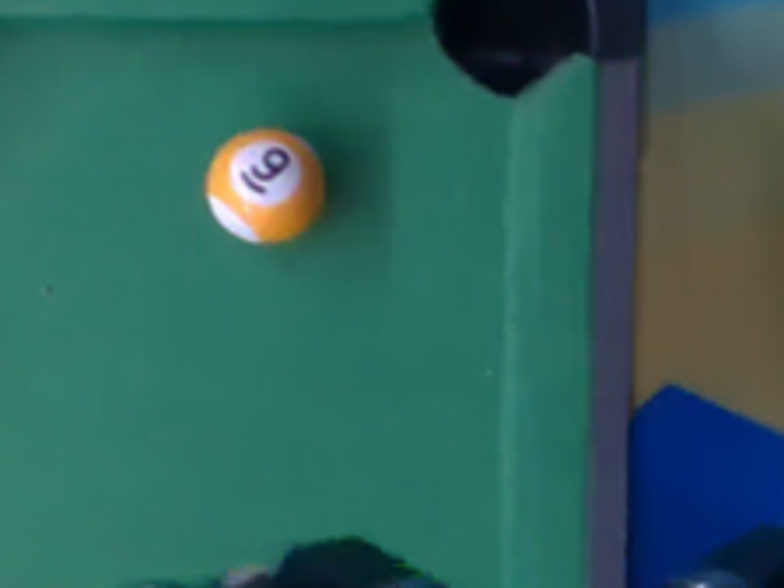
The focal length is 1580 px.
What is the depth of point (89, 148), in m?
0.363
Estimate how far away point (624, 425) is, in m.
0.358
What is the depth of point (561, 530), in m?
0.359
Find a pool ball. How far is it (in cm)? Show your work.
Position in the image: (264, 183)
Opposite edges: (208, 187), (323, 187)
Size in pixels = 323 - 208 = 115 px
Physical size: about 2.5 cm
Depth = focal length * physical size / size in pixels = 1580 * 2.5 / 115 = 34.3 cm
